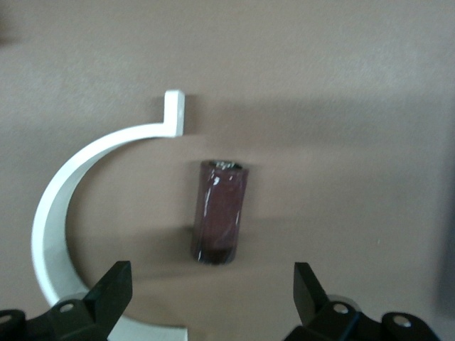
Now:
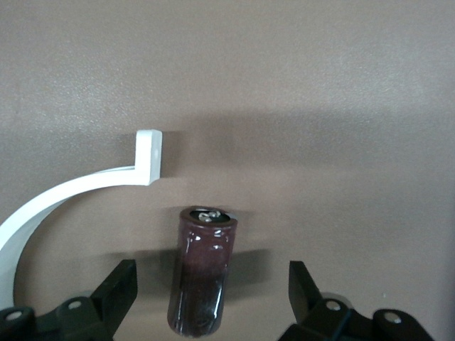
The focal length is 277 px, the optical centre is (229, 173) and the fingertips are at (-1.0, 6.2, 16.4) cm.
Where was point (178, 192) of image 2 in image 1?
[198, 149]
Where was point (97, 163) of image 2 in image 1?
[131, 121]
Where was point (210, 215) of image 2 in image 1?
[226, 165]
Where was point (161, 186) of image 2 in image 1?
[184, 142]
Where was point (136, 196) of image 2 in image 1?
[163, 151]
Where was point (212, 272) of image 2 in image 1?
[227, 211]
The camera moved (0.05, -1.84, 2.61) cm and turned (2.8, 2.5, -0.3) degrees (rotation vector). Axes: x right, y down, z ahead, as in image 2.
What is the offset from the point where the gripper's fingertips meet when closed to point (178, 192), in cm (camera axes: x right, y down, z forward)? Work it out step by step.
In image 1: (198, 149)
Lens distortion: small
Corrected for the turn = (198, 149) rotated by (-2.8, -2.5, 0.3) degrees = (186, 162)
Disparity in y = 162 - 192 = -30 px
Pixels from centre = 162 - 173 = -11 px
Depth = (focal length · move down - pixels from centre · move ahead) / disparity = (277 · (-1.84) - (-11) · 2.61) / (-30) = (-509.68 - (-28.71)) / (-30) = -480.97 / (-30) = 16.0 cm
Right of the camera = (x - centre x) · depth / focal length = (178 - 229) · 16.0 / 277 = -2.9 cm
Down from the camera = (y - centre y) · depth / focal length = (192 - 173) · 16.0 / 277 = 1.1 cm
Offset = (right, down, depth) - fingertips = (-2.9, 1.1, 16.0) - (-1.0, 6.2, 16.4) = (-1.9, -5.1, -0.4) cm
Would closing now pinch that exact spot? no
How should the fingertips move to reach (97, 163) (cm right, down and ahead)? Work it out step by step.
In image 1: (131, 121)
Lens distortion: small
Corrected for the turn = (131, 121) rotated by (-2.8, -2.5, 0.3) degrees = (118, 134)
Disparity in y = 134 - 163 = -29 px
Pixels from centre = 134 - 173 = -39 px
Depth = (focal length · move down - pixels from centre · move ahead) / disparity = (277 · (-1.84) - (-39) · 2.61) / (-29) = (-509.68 - (-101.79)) / (-29) = -407.89 / (-29) = 14.1 cm
Right of the camera = (x - centre x) · depth / focal length = (97 - 229) · 14.1 / 277 = -6.7 cm
Down from the camera = (y - centre y) · depth / focal length = (163 - 173) · 14.1 / 277 = -0.5 cm
Offset = (right, down, depth) - fingertips = (-6.7, -0.5, 14.1) - (-1.0, 6.2, 16.4) = (-5.7, -6.7, -2.3) cm
Would closing now pinch that exact spot? no
